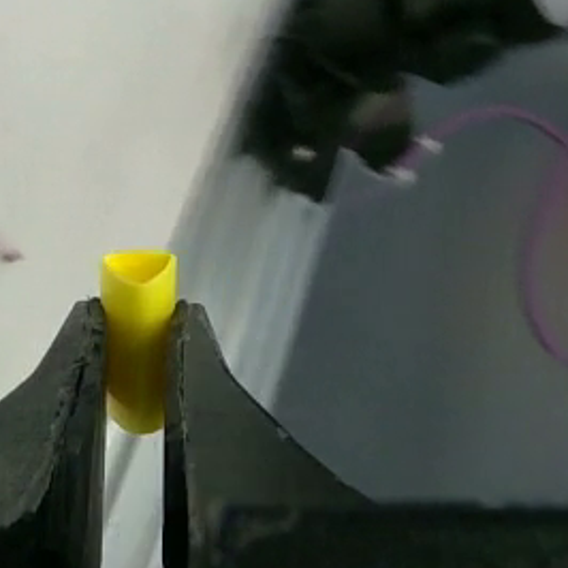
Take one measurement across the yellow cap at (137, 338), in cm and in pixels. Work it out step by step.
True size: about 3.1 cm
Edge pixels: (137, 250), (137, 434)
Apparent size = 434 - 250 = 184 px
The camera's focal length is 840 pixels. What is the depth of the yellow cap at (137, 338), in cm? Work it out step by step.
Distance from the camera = focal length * true size / apparent size = 840 * 3.1 / 184 = 14.2 cm
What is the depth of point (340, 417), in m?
0.47
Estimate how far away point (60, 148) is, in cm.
37.9
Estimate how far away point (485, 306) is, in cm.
60.5
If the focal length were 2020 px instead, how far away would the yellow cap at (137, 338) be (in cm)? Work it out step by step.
Distance from the camera = focal length * true size / apparent size = 2020 * 3.1 / 184 = 34.0 cm
